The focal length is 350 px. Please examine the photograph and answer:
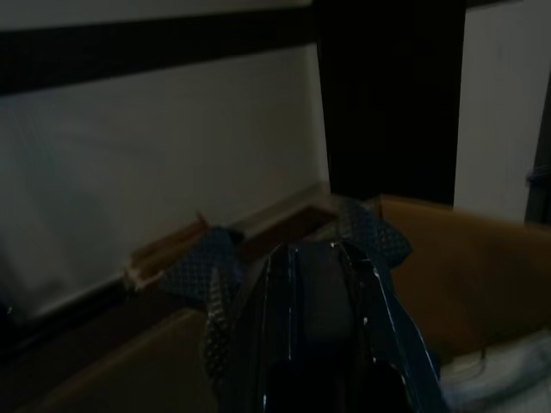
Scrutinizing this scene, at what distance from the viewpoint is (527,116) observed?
2.492ft

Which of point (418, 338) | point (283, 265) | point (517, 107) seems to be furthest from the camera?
point (517, 107)

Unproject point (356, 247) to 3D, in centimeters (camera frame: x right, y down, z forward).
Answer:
(2.0, 1.1, 9.2)

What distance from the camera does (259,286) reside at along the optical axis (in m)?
0.080

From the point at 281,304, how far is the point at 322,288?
0.011 m

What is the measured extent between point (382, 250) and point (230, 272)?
2.00 inches

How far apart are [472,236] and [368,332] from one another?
11.22 inches

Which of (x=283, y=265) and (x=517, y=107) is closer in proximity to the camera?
(x=283, y=265)

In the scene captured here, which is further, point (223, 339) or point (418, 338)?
point (223, 339)

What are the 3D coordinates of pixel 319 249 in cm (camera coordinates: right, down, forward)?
(1.1, 1.2, 9.6)

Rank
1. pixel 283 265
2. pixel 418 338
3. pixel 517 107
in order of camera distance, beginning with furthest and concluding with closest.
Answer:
pixel 517 107
pixel 283 265
pixel 418 338

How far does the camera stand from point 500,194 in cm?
81.0

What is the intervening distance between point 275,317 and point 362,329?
17mm

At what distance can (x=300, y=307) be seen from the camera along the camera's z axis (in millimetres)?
76

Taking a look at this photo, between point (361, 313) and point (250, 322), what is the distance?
0.073ft

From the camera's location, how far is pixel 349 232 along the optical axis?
0.128 metres

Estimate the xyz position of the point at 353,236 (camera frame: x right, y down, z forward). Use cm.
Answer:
(2.7, 1.1, 12.4)

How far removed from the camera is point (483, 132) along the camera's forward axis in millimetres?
795

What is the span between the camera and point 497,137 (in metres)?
0.785

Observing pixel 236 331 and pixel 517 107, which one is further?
pixel 517 107

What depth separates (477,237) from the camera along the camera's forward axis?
0.995 feet

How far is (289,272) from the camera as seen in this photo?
8.6 centimetres

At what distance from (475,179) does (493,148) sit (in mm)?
79
